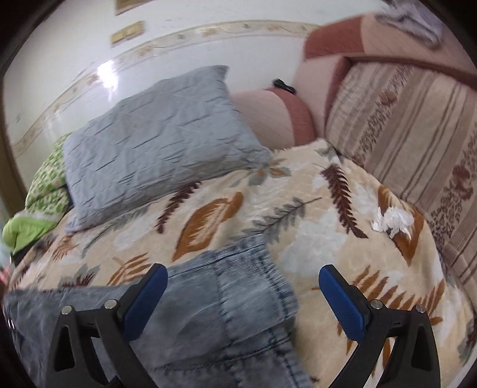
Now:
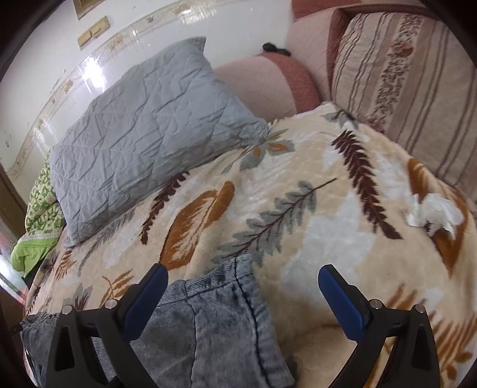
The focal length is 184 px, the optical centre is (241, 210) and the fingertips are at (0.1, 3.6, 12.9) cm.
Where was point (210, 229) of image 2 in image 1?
[225, 223]
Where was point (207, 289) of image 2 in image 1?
[233, 254]
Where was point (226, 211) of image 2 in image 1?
[237, 213]
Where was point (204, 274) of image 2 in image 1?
[227, 245]
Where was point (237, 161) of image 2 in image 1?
[244, 179]
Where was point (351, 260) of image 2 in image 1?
[330, 248]
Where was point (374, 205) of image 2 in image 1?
[348, 216]
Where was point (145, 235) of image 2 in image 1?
[161, 227]
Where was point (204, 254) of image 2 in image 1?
[221, 240]
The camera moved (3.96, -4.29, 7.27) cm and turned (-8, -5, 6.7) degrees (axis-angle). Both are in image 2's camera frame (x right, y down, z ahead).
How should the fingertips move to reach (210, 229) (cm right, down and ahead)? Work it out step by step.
Match in image 1: (225, 223)
Lens distortion: small
With the camera's turn undone = (225, 223) rotated by (8, 5, -6.7) degrees = (241, 198)
Parallax in x = 241 − 210 = 31 px
Pixels from centre = 241 − 241 = 0 px
Depth = (focal length × move right − pixels from centre × move ahead) / parallax = (184 × 3.96 − 0 × 7.27) / 31 = (728.64 − 0) / 31 = 728.64 / 31 = 23.5 cm
Right of the camera ≈ -4.1 cm
Down from the camera ≈ 2.5 cm
From the fingertips = (right, down, depth) − fingertips = (-4.1, 2.5, 23.5) − (0.1, 3.6, 12.9) = (-4.2, -1.1, 10.6) cm
If I closed now, would that point be between the fingertips? no
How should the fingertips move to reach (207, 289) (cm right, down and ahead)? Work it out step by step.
Match in image 1: (233, 254)
Lens distortion: too large to triangulate
Depth by eye ≈ 14.9 cm
Right of the camera ≈ -3.1 cm
Down from the camera ≈ 7.0 cm
From the fingertips = (right, down, depth) − fingertips = (-3.1, 7.0, 14.9) − (0.1, 3.6, 12.9) = (-3.2, 3.4, 2.0) cm
If I closed now, would that point be between the fingertips? no
